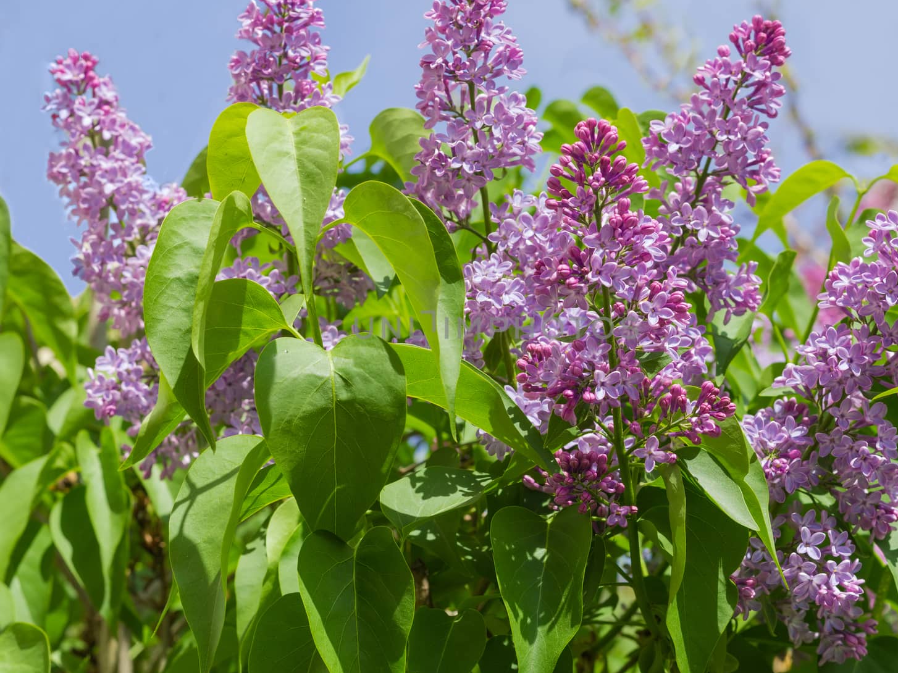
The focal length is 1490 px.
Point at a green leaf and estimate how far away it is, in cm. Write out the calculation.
Position in the image: (178, 303)
Opposite edges: (180, 204), (212, 443)
Size in the image = √((212 - 180)² + (443 - 204)²) = 241 px
True size ≈ 8.7 cm
Distance = focal length × true size / size in the image = 1490 × 8.7 / 241 = 53.8 cm
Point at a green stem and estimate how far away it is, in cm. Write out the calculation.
Position in the image: (627, 489)
Opposite edges: (604, 291), (657, 641)
Size in the image = √((657 - 604)² + (641 - 291)²) = 354 px
True size ≈ 13.9 cm
Distance = focal length × true size / size in the image = 1490 × 13.9 / 354 = 58.5 cm
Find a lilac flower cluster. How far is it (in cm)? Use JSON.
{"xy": [144, 204], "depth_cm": 73.4}
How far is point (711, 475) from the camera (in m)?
0.57
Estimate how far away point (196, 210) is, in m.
0.56
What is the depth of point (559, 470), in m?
0.57
